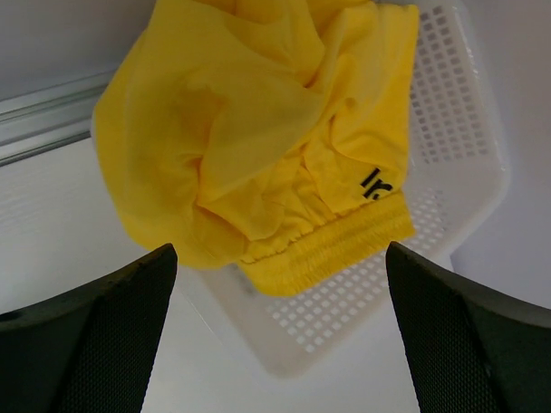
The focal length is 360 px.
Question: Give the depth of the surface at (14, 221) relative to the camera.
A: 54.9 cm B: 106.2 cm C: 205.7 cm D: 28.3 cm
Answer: D

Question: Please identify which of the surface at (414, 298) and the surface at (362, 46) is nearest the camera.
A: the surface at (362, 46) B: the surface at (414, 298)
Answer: B

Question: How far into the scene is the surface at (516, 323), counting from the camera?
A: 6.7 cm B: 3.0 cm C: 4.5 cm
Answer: A

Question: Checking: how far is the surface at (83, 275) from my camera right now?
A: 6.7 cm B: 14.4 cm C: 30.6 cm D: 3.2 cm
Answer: C

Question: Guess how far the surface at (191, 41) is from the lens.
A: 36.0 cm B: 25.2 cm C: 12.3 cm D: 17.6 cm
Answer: D

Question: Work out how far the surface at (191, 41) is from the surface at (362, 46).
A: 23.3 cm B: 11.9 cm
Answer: B

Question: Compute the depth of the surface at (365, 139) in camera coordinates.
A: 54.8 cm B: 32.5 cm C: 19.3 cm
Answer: B

